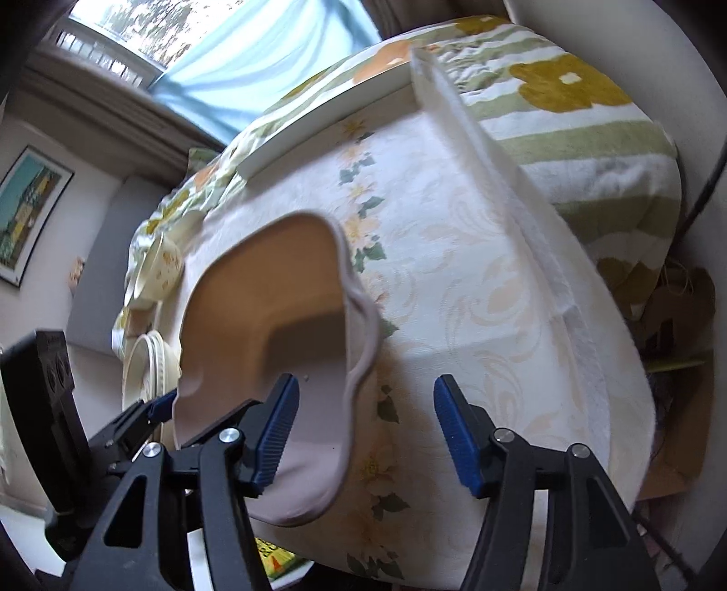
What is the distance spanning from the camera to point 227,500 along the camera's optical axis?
4.9 cm

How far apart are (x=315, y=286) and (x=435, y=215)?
8.7 cm

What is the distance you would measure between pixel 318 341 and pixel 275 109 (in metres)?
1.135

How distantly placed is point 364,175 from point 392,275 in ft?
0.323

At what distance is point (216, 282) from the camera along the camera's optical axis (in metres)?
0.167

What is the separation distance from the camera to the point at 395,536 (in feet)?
0.365

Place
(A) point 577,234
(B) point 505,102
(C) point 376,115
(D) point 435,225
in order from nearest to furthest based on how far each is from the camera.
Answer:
(D) point 435,225, (C) point 376,115, (A) point 577,234, (B) point 505,102

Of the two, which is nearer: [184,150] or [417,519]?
[417,519]

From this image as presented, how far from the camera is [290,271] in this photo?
0.166 meters

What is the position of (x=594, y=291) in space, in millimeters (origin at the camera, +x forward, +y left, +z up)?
(76, -82, 6)

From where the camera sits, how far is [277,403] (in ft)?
0.309

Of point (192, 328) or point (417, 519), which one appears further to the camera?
point (192, 328)

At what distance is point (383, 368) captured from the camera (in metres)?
0.149

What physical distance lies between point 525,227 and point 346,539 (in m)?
0.191

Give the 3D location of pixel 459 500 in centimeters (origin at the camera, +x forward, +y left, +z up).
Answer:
(10.4, -4.5, -9.1)

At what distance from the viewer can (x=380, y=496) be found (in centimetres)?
12.5

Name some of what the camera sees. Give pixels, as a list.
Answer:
- flowered green-striped cloth [590,118]

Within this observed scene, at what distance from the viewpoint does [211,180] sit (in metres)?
0.964
